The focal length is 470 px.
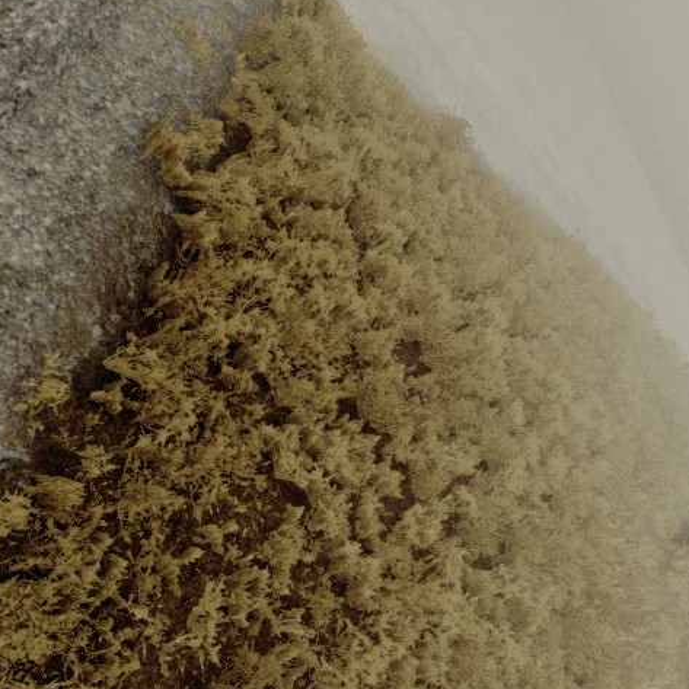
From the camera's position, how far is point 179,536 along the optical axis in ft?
12.2

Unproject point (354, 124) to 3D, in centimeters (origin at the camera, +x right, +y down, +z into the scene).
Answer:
(19, -372, 774)

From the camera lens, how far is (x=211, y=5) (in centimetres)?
578

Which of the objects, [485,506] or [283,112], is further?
[283,112]

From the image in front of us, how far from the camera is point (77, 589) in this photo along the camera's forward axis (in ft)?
10.1

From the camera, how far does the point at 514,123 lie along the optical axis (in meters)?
15.9

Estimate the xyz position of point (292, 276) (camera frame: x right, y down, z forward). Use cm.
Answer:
(-60, -81, 542)

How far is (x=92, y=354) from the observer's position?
3.60 metres

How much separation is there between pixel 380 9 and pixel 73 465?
12688mm

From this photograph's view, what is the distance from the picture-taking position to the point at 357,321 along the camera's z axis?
5725 millimetres

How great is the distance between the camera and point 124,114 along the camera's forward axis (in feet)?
14.0

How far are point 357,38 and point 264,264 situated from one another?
5983 mm

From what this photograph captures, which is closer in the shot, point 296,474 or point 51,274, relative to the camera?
point 51,274

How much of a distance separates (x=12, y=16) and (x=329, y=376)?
4129mm

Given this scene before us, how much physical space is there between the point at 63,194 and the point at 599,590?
7911 millimetres

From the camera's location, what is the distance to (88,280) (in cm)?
355

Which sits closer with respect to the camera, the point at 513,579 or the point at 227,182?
the point at 227,182

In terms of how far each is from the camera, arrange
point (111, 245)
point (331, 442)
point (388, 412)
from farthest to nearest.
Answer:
point (388, 412), point (331, 442), point (111, 245)

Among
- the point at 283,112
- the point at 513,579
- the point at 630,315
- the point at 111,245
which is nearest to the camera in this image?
the point at 111,245

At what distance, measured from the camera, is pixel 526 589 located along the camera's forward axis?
5711 millimetres

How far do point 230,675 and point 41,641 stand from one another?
4.21 feet

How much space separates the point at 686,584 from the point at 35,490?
9936 mm

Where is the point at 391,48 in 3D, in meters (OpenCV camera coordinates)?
(1.12, -6.99, 10.74)
